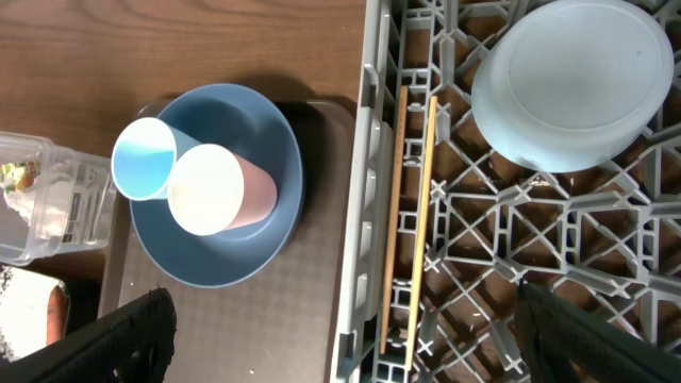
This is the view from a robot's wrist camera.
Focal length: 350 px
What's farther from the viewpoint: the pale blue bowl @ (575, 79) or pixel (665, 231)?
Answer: pixel (665, 231)
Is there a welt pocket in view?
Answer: No
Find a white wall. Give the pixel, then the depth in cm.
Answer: Not in frame
